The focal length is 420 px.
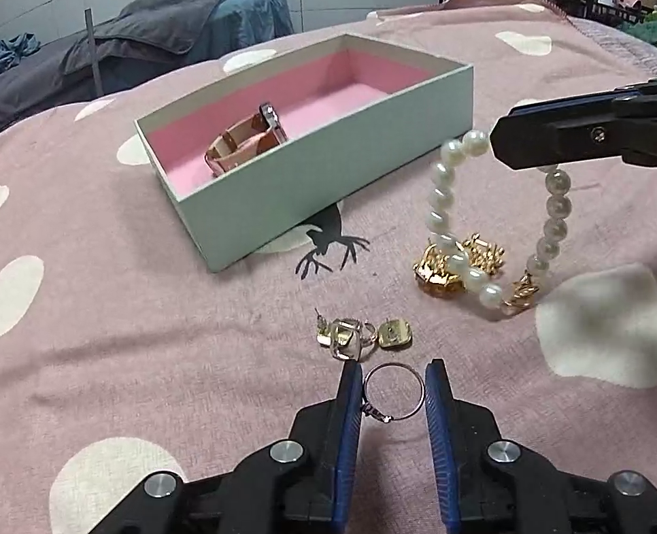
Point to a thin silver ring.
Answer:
(393, 393)

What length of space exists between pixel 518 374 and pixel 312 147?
0.475 ft

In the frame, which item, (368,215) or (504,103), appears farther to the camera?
(504,103)

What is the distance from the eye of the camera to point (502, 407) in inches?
5.00

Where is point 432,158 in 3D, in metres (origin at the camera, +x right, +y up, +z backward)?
(0.065, 0.069, -0.253)

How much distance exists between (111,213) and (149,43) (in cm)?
70.3

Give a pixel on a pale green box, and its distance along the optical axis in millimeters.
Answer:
(325, 179), 224 millimeters

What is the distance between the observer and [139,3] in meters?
0.81

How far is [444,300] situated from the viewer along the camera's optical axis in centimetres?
17.2

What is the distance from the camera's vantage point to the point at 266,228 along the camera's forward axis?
219mm

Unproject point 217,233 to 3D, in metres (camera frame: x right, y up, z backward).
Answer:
(-0.055, 0.016, -0.204)

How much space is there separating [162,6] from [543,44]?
838 mm

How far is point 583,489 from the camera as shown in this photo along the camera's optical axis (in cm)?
6.2

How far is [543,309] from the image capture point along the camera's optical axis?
0.15 metres

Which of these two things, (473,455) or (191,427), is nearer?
(473,455)

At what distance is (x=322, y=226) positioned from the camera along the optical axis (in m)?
0.23

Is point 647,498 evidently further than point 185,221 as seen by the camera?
No

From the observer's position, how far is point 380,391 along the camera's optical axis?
147mm

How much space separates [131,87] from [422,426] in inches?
37.43

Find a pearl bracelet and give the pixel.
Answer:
(441, 192)
